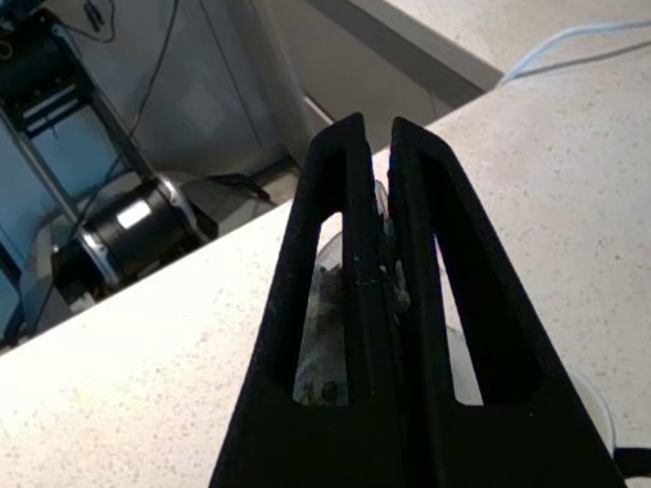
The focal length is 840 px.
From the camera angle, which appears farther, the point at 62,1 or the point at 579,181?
the point at 62,1

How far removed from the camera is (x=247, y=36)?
1.738 metres

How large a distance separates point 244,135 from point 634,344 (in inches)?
61.87

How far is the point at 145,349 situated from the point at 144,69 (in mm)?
1232

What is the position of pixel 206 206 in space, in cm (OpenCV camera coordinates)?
(-25.5, -8.2, 181.2)

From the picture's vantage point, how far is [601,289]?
521 millimetres

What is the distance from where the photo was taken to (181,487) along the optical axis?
1.678 ft

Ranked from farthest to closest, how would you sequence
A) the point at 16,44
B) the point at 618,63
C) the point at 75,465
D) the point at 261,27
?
the point at 261,27 → the point at 16,44 → the point at 618,63 → the point at 75,465

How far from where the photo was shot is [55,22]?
1.394 meters

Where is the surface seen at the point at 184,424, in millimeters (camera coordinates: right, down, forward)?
(-90, 115, 545)

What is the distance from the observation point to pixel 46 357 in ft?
2.059

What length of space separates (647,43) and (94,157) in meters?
1.171

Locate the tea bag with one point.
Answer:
(325, 321)

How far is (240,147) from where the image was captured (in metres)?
1.999

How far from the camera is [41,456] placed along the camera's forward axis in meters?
0.561

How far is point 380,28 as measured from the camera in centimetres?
100.0

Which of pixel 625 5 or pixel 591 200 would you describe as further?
pixel 625 5

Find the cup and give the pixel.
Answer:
(592,401)

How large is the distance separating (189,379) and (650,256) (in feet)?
1.009
